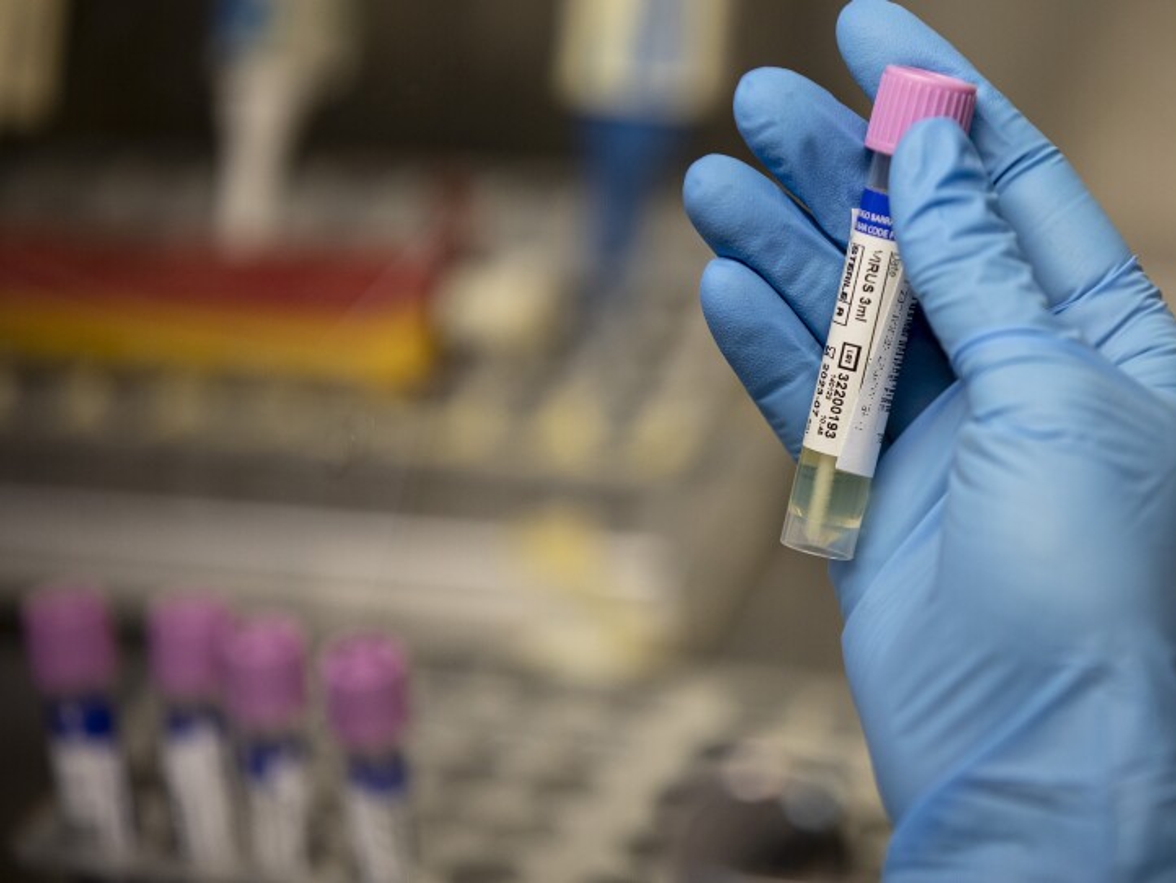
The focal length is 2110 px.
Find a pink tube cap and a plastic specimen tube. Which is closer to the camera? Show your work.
Pink tube cap: at (69, 639), depth ≈ 41.1 cm
Plastic specimen tube: at (865, 334), depth ≈ 31.3 cm
Comparison: 31.3 < 41.1
Answer: plastic specimen tube
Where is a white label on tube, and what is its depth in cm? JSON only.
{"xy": [862, 344], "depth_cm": 31.4}
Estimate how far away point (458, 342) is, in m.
0.544
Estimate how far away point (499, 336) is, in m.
0.539
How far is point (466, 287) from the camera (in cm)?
54.6
